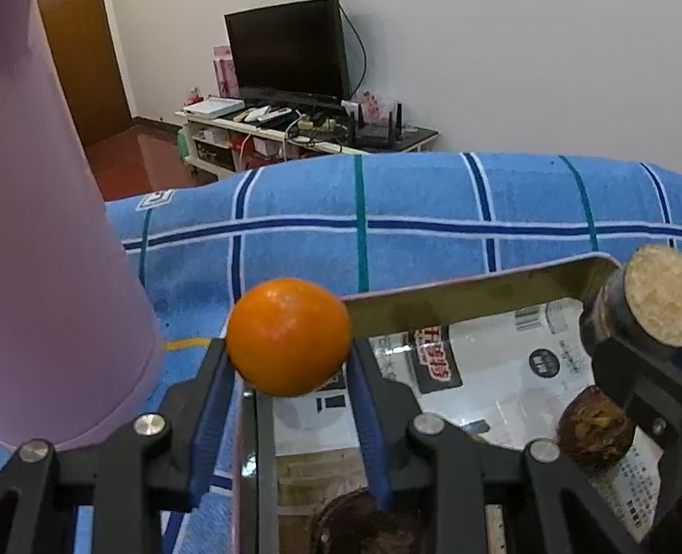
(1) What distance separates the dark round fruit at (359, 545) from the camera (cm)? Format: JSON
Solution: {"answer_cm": 10.5}
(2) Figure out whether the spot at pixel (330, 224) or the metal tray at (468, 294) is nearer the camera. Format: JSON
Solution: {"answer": "metal tray at (468, 294)"}
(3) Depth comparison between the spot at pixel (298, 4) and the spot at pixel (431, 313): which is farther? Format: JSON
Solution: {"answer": "spot at pixel (298, 4)"}
